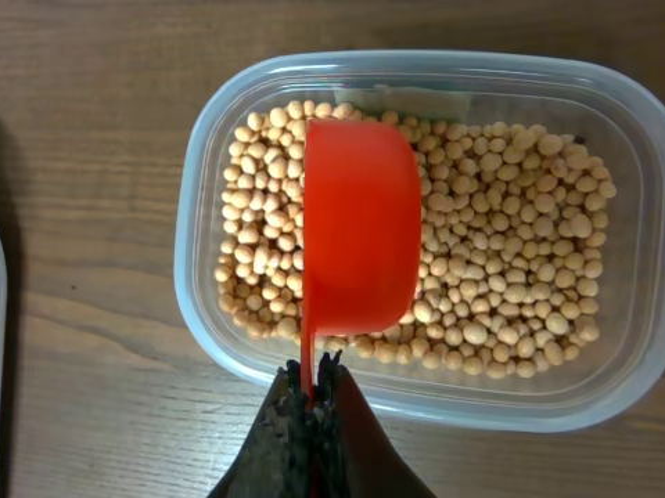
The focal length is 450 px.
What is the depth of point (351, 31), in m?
0.223
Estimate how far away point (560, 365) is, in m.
0.153
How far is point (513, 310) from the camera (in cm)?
16.4
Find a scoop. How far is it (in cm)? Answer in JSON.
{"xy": [362, 201], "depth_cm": 9.6}
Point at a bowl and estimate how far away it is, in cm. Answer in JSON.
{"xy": [468, 87], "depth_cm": 15.0}
